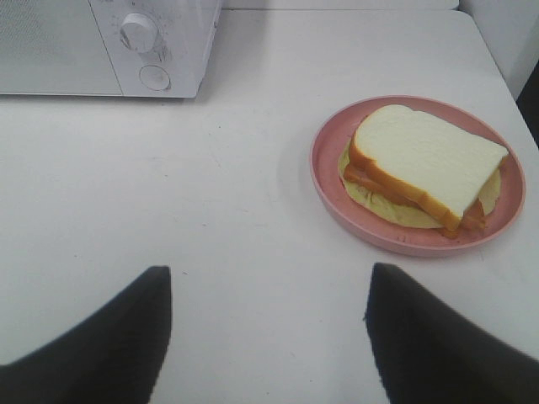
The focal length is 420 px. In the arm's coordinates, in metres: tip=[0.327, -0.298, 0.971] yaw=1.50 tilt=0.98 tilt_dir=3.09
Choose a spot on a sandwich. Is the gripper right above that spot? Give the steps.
Sandwich: pixel (423, 164)
Where the gripper would land: below the image
Error right in the image ≈ 0.142 m
Error up in the image ≈ 0.198 m
Image right, in the arm's axes = (cos(yaw), sin(yaw)) = (cos(1.50), sin(1.50)) = (0.071, 0.997)
Image up, in the arm's axes = (-sin(yaw), cos(yaw)) = (-0.997, 0.071)
Move = error right × image right + error up × image up = 0.142 × (0.071, 0.997) + 0.198 × (-0.997, 0.071) = (-0.187, 0.156) m
Goal = tip + move = (0.327, -0.298) + (-0.187, 0.156) = (0.140, -0.142) m
Length of the move = √((-0.187)² + 0.156²) = 0.244 m
Lined up (within 0.02 m)? 0.244 ≥ 0.02, so no
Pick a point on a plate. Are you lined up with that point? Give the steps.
Plate: pixel (330, 180)
Where the gripper would land: below the image
Error right in the image ≈ 0.064 m
Error up in the image ≈ 0.214 m
Image right, in the arm's axes = (cos(yaw), sin(yaw)) = (cos(1.50), sin(1.50)) = (0.071, 0.997)
Image up, in the arm's axes = (-sin(yaw), cos(yaw)) = (-0.997, 0.071)
Move = error right × image right + error up × image up = 0.064 × (0.071, 0.997) + 0.214 × (-0.997, 0.071) = (-0.209, 0.079) m
Goal = tip + move = (0.327, -0.298) + (-0.209, 0.079) = (0.118, -0.219) m
Length of the move = √((-0.209)² + 0.079²) = 0.223 m
Lined up (within 0.02 m)? 0.223 ≥ 0.02, so no
